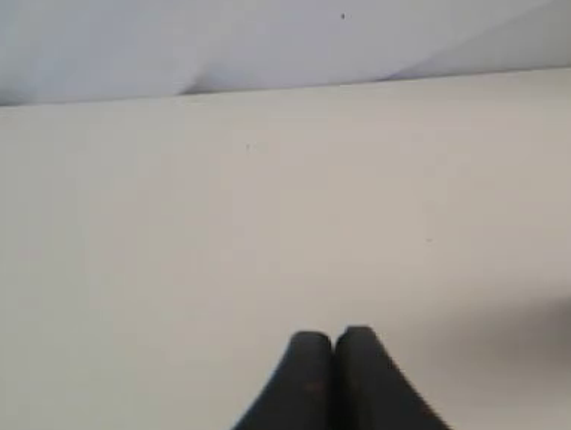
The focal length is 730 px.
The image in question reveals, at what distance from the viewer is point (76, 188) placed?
57.8 centimetres

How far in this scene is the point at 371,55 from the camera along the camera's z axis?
70.2 cm

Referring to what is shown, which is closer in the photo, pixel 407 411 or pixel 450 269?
pixel 407 411

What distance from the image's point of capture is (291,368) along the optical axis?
0.11m

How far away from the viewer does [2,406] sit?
38.4 centimetres

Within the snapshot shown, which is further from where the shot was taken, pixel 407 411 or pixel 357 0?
pixel 357 0

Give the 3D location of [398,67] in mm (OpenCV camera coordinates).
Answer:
(110, -143, 710)

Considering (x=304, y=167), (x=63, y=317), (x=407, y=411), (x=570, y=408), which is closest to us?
(x=407, y=411)

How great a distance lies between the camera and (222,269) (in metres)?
0.47

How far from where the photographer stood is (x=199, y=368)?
0.39 meters

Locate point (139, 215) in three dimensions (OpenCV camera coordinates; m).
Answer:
(-0.105, 0.001, 0.534)

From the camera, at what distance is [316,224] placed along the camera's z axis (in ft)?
1.65

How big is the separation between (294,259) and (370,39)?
1.000 feet

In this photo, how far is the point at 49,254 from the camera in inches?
19.72

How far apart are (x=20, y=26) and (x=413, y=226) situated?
416mm

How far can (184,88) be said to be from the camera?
0.72m

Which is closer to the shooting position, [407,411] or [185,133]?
[407,411]

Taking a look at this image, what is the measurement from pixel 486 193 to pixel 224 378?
24.1 centimetres

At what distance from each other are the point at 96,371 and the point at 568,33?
1.767ft

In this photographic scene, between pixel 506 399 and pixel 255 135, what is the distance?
348 mm

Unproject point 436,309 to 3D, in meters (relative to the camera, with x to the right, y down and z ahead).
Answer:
(0.086, 0.054, 0.414)

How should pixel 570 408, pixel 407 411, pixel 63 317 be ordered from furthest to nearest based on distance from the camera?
1. pixel 63 317
2. pixel 570 408
3. pixel 407 411

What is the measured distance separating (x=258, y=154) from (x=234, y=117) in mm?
82
